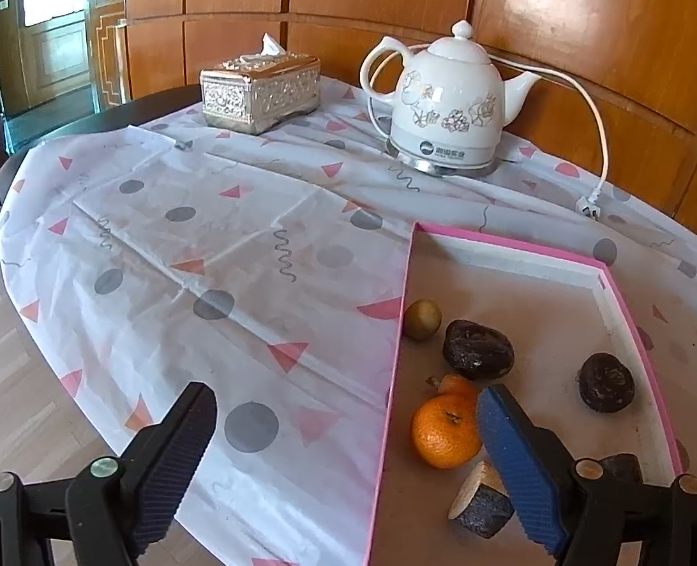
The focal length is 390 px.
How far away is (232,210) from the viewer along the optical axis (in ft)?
1.22

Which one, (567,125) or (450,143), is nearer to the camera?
(450,143)

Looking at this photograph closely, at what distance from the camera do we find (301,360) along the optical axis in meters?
0.24

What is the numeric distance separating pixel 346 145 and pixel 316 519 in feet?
1.49

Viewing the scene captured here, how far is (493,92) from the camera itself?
413mm

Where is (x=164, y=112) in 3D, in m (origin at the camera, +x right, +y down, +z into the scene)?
(-0.336, -0.311, 0.612)

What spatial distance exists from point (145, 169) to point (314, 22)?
0.44 meters

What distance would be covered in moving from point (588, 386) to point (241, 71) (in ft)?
1.79

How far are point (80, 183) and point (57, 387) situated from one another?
0.29 metres

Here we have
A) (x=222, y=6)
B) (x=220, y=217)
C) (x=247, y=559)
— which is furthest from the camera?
(x=222, y=6)

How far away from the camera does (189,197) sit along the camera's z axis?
38.5 centimetres

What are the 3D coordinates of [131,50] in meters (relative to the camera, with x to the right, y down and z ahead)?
(-0.722, -0.775, 0.994)

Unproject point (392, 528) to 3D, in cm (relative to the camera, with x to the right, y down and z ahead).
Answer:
(2.1, 12.0, 16.4)

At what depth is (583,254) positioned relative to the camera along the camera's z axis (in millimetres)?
364

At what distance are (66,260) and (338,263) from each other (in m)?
0.25

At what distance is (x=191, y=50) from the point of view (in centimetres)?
83.6

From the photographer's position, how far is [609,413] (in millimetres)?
218

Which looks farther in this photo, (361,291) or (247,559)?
(361,291)

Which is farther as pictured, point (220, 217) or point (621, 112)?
point (621, 112)

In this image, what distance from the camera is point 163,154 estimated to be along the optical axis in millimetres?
463

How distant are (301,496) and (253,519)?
0.03 metres

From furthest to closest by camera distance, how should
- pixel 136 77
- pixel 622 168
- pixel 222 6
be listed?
pixel 136 77
pixel 222 6
pixel 622 168

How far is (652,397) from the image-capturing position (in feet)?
0.66
